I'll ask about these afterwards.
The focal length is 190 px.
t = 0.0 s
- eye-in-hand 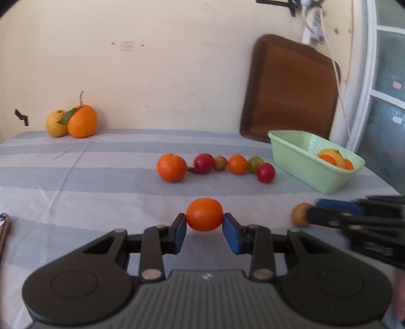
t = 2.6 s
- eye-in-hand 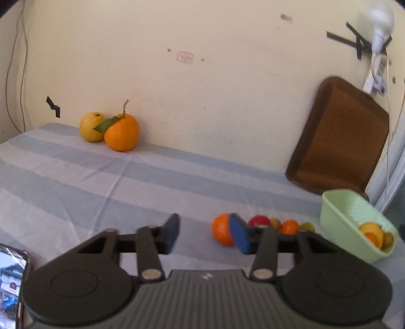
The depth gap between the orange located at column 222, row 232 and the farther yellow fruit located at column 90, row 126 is 5 in.
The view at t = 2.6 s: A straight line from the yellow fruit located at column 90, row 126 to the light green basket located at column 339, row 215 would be 19 in long.
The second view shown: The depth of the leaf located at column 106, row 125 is 13 in.
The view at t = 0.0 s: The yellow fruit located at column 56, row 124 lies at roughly 13 in from the camera.
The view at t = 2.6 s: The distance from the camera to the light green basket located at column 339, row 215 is 9 in.
